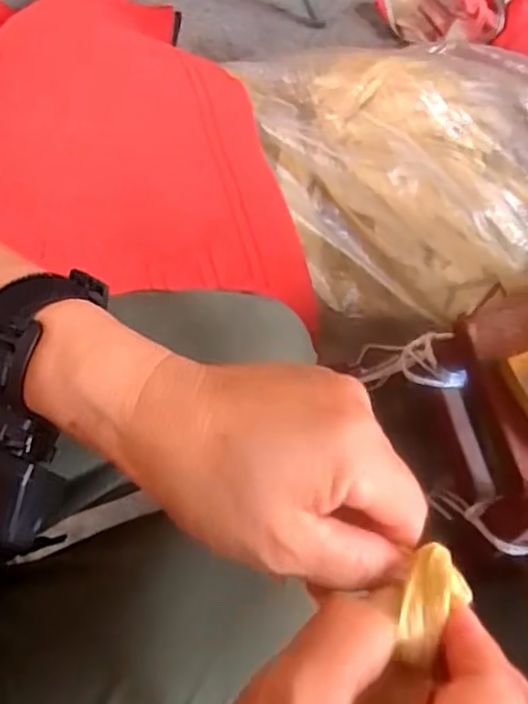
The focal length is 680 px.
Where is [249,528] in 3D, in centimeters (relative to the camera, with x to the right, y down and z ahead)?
(-0.6, 5.5, 23.8)

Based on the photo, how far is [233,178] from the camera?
76.1 centimetres

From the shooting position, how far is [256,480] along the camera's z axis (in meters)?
0.235

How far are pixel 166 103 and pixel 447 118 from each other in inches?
13.65

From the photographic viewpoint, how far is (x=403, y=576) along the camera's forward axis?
260 millimetres

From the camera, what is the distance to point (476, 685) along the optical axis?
22.3cm

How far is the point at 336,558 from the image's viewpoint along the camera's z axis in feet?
0.823

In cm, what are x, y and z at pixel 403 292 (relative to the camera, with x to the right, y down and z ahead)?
(16.8, -8.2, 84.4)

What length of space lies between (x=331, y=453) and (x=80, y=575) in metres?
0.210

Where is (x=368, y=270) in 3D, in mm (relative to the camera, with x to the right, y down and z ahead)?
(124, -107, 829)

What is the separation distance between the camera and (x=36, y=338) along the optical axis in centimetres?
25.3

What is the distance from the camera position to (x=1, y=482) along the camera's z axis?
265mm

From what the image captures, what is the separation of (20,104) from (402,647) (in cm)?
79.2

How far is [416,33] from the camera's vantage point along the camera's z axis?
104.9 centimetres

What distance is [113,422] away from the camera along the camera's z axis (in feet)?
0.800
